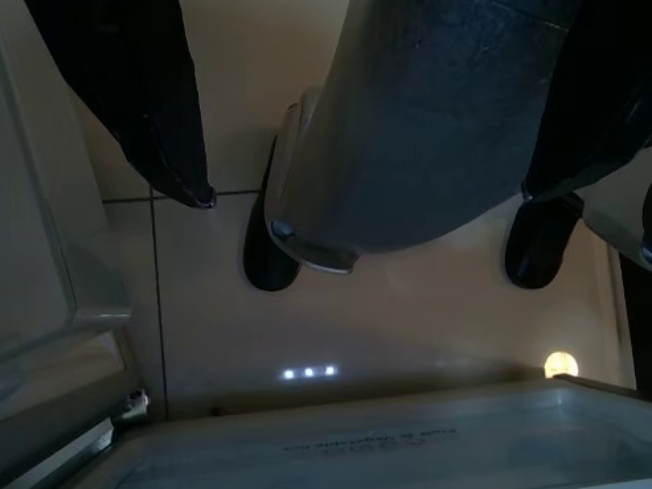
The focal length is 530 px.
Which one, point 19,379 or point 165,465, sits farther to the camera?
point 165,465

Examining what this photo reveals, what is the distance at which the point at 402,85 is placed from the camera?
5.02 inches

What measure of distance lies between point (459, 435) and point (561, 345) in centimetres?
26.4

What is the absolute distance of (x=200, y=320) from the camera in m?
0.58

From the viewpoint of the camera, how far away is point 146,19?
0.08 m

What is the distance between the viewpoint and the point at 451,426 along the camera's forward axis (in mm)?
478

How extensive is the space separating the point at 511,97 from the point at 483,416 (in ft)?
1.45

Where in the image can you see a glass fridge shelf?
(398, 487)

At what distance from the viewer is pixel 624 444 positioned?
0.42 metres

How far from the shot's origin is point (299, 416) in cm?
53.3

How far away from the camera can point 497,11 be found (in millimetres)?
104

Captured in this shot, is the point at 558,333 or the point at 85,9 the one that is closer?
the point at 85,9

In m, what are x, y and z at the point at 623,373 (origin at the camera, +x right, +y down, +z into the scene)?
(0.375, 0.163, 0.654)

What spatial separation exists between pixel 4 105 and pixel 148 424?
0.41 m

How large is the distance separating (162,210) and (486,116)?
49.7cm

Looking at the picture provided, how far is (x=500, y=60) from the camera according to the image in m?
0.11

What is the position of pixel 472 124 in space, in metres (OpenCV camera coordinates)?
(0.037, -0.030, 0.133)

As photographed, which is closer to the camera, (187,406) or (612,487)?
(612,487)
